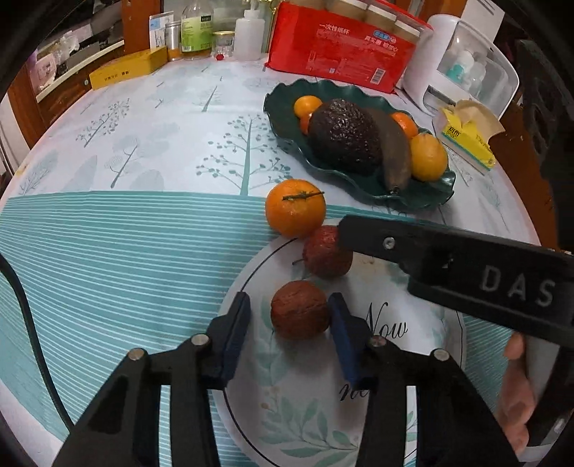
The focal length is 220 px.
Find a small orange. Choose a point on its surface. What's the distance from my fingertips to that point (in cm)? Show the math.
Where the fingertips would meet: at (285, 301), depth ≈ 13.1 cm
Small orange: at (296, 208), depth ≈ 12.9 cm
Ahead = object depth - fingertip depth = 12.9 - 13.1 = -0.2 cm
Right of the fingertips ≈ 0.6 cm
Down from the fingertips ≈ -5.5 cm
Total distance = √(ahead² + right² + down²) = √((-0.2)² + 0.6² + (-5.5)²) = 5.5 cm
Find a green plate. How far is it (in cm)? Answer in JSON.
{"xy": [419, 195], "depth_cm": 18.7}
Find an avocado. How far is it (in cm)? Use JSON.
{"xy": [343, 137], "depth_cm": 15.1}
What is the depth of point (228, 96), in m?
0.245
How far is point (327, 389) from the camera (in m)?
0.109
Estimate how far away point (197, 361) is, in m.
0.065
